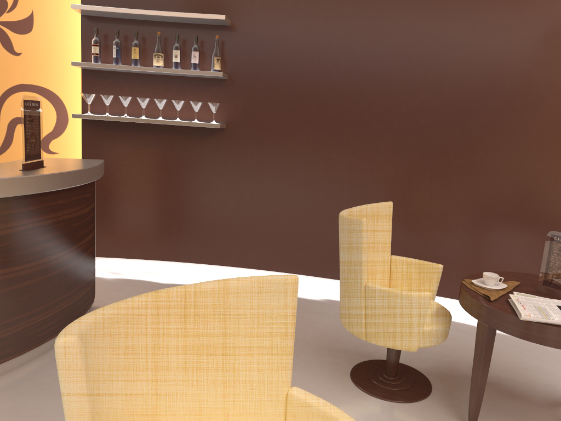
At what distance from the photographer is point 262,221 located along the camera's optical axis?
4430mm

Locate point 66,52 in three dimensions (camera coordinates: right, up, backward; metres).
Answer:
(-2.14, 1.58, -4.86)

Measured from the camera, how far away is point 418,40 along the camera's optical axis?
388cm

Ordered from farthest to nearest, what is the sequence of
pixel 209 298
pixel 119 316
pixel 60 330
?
pixel 60 330 → pixel 209 298 → pixel 119 316

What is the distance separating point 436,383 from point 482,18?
2.69 meters

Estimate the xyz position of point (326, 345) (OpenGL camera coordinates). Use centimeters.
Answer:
(31, -91, -330)

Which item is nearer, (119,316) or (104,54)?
(119,316)

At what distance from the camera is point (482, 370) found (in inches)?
93.2

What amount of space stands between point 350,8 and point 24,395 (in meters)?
3.54

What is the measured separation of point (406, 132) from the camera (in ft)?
13.2

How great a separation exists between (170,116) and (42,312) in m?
2.12

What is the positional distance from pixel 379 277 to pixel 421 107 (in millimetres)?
1611

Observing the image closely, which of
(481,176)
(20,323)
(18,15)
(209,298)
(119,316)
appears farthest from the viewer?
(18,15)

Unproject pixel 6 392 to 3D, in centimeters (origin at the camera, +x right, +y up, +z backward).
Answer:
(-141, -94, -251)

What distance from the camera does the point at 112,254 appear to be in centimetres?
455

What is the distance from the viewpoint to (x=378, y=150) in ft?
13.5

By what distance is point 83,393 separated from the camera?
3.30 ft

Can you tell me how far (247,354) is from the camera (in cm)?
148

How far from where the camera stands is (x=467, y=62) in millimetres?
3788

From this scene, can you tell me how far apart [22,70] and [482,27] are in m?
4.25

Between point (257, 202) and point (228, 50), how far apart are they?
1348mm

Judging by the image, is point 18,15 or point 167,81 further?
point 18,15
